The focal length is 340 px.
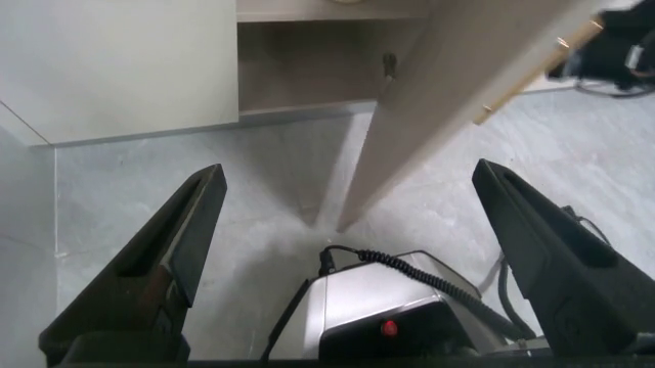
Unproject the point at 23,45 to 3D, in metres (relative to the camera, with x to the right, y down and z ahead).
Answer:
(-0.433, -0.208, 0.486)

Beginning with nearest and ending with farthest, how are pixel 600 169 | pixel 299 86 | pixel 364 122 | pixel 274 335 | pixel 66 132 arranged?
pixel 274 335, pixel 66 132, pixel 299 86, pixel 364 122, pixel 600 169

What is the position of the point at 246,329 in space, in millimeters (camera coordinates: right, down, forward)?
(-172, 321, 757)

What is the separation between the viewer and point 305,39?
37.49 inches

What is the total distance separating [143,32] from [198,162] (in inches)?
15.60

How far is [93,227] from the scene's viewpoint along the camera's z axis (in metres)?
0.757

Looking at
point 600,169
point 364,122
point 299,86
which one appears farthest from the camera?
point 600,169

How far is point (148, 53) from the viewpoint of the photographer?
55.7cm

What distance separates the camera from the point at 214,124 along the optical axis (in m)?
0.802

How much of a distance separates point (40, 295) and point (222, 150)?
48.6cm

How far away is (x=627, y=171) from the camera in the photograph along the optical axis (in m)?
1.267

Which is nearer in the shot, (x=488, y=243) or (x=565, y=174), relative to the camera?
(x=488, y=243)

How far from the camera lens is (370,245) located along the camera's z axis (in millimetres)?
906

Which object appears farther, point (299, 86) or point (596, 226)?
point (596, 226)

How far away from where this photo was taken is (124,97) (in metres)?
0.639

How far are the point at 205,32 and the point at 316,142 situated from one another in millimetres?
487

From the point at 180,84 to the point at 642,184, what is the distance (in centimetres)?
163.3

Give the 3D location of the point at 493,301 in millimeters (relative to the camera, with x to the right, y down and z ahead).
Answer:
(485, 319, 936)

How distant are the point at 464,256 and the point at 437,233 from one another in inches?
3.96

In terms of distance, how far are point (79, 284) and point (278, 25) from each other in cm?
80.7

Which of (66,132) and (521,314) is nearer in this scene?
(66,132)

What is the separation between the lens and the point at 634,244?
112.6 cm

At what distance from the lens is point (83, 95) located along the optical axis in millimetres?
605
